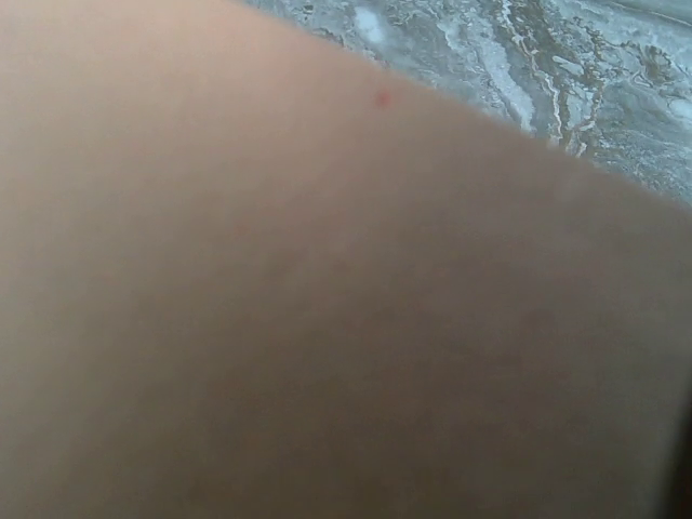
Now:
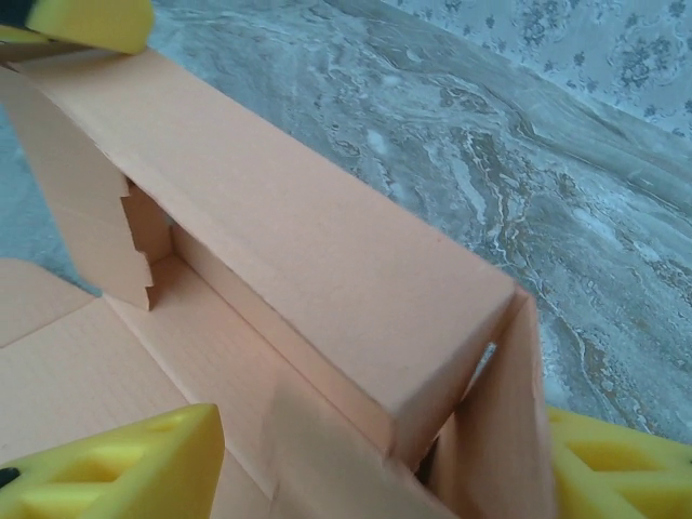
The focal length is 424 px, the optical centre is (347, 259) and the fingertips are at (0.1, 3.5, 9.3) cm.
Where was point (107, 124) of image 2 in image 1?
out of view
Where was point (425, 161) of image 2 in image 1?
[440, 48]
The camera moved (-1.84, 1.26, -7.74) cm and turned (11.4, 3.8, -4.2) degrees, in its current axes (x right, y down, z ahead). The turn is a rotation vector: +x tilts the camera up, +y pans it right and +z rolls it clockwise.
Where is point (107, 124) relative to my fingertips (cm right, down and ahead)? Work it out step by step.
Same point in image 1: out of view, so can't triangulate
Estimated depth ≈ 10.3 cm
Right of the camera = (x - centre x) * depth / focal length = (107 - 347) * 10.3 / 424 = -5.8 cm
Down from the camera = (y - centre y) * depth / focal length = (124 - 259) * 10.3 / 424 = -3.3 cm
From the fingertips = (right, down, depth) - fingertips = (-5.8, -3.3, 10.3) - (0.1, 3.5, 9.3) = (-5.9, -6.8, 1.0) cm
Is that point where the fingertips would close? no
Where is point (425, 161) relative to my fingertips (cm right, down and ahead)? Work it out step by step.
Same point in image 1: (440, 48)
Lens distortion: small
With the camera's turn undone = (440, 48) rotated by (-11.4, -3.8, 4.2) degrees = (416, 152)
Parallax in x = 416 - 425 = -9 px, too small to triangulate
Estimated depth ≈ 29.6 cm
Right of the camera = (x - centre x) * depth / focal length = (425 - 347) * 29.6 / 424 = 5.4 cm
Down from the camera = (y - centre y) * depth / focal length = (161 - 259) * 29.6 / 424 = -6.8 cm
From the fingertips = (right, down, depth) - fingertips = (5.4, -6.8, 29.6) - (0.1, 3.5, 9.3) = (5.3, -10.3, 20.3) cm
Is that point where the fingertips would close? no
